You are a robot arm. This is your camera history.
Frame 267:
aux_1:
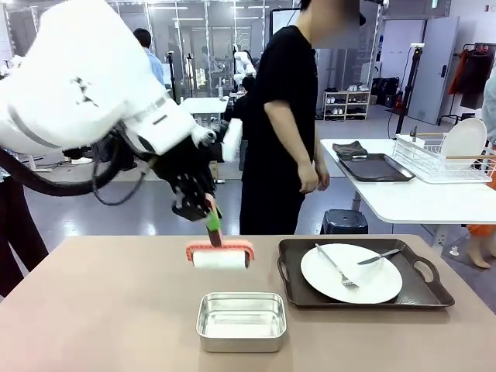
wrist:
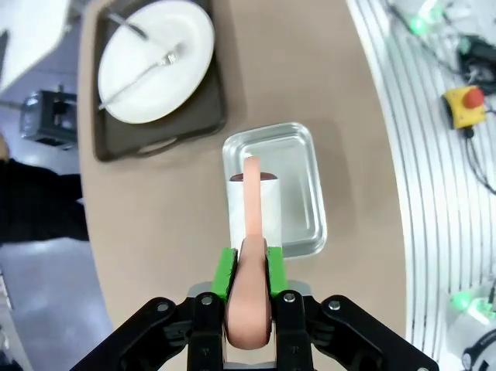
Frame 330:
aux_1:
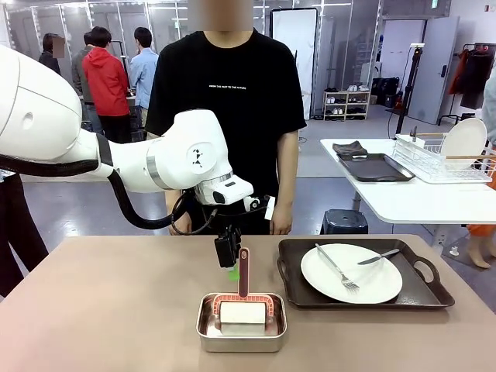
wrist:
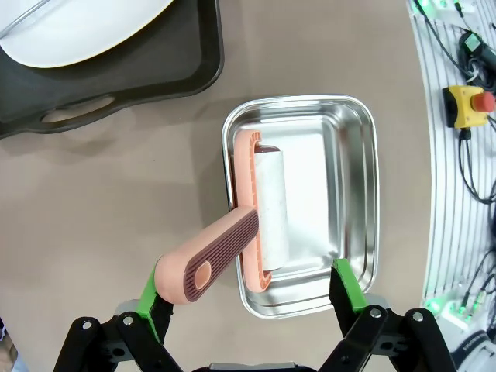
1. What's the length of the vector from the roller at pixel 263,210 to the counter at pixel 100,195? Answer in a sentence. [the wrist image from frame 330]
The distance is about 16.1 cm.
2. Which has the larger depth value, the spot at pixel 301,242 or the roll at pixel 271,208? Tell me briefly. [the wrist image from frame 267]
Probably the spot at pixel 301,242.
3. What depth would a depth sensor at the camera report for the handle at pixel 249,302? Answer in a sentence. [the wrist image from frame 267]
It's 10.9 cm away.
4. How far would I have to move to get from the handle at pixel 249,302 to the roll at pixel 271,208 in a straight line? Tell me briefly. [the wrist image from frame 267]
roughly 10.4 cm
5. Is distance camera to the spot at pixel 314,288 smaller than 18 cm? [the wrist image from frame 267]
no
